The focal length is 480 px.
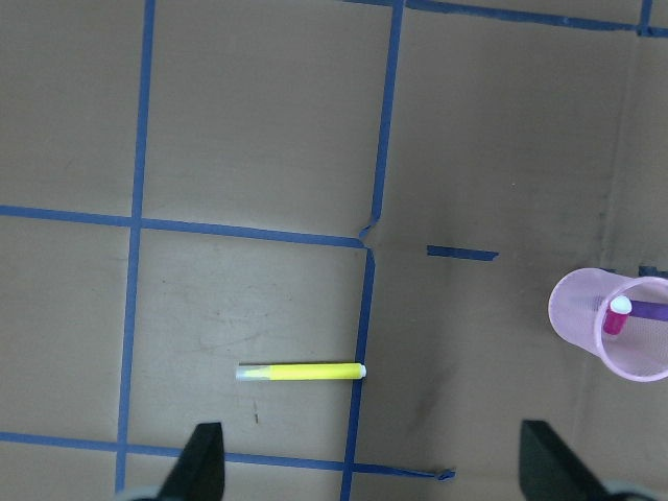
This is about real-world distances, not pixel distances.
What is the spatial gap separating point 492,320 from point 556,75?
25.6cm

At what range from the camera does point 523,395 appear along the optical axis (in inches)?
20.13

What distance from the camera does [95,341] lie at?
0.496 meters

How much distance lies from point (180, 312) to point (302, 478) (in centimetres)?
21.9

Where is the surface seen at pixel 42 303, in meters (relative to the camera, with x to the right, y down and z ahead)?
(-0.302, 0.054, 0.491)

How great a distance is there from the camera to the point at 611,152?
0.490 m

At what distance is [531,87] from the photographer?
0.482 meters

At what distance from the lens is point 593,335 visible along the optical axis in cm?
41.2

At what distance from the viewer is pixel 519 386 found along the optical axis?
0.510m

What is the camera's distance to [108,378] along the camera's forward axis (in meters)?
0.500

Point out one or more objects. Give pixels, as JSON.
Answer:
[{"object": "pink mesh cup", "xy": [580, 323]}]

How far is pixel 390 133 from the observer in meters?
0.483

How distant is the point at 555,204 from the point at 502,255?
75 mm

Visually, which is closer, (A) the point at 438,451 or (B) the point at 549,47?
(B) the point at 549,47

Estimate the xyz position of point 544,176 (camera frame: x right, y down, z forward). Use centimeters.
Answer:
(20.9, -7.4, 49.0)

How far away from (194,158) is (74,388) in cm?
27.0
